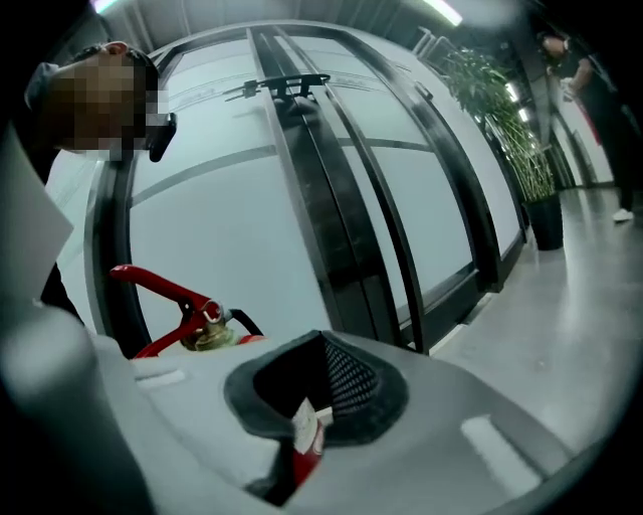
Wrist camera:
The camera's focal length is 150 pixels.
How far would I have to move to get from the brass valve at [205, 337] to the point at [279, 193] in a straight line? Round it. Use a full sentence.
Measured in 3D, the distance from the brass valve at [205, 337] to the point at [279, 193] is 40 centimetres.
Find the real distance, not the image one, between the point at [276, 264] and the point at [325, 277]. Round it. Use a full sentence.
The distance from the point at [276, 264] to the point at [325, 277] is 15 centimetres.
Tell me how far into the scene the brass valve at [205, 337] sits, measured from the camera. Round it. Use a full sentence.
From where the picture was taken, the brass valve at [205, 337] is about 11 centimetres away.
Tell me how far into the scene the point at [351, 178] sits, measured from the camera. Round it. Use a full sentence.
Along the camera's viewing axis, the point at [351, 178] is 47 centimetres out.
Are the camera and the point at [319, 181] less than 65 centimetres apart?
yes
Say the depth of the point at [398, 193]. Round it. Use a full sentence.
Relative to the camera, the point at [398, 193] sits at a depth of 52 centimetres.
